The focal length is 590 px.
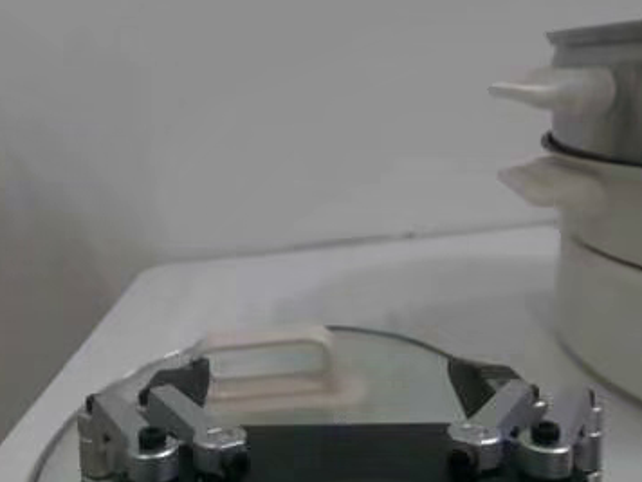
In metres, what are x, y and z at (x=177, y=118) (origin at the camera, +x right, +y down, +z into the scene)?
(-0.168, -0.143, 0.682)

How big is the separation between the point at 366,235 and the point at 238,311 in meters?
0.22

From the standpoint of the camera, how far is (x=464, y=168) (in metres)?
0.70

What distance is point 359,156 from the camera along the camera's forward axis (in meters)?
0.70

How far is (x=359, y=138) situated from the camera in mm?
692

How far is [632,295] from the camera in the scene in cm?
33.6

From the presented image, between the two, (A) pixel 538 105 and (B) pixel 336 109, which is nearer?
(A) pixel 538 105

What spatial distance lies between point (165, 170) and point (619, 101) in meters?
0.52

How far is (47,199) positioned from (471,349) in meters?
0.53

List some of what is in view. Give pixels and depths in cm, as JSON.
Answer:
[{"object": "cream handle", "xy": [269, 365], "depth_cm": 35.6}]

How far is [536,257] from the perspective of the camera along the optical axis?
24.50 inches

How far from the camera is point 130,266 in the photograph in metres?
0.73

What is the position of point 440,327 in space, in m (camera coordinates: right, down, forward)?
(0.098, 0.071, 0.492)

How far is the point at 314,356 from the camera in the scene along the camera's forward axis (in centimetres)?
34.4

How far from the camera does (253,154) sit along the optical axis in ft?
2.28

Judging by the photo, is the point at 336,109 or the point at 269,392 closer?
the point at 269,392

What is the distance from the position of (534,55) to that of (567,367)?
39.5 cm

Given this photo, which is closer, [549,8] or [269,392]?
[269,392]
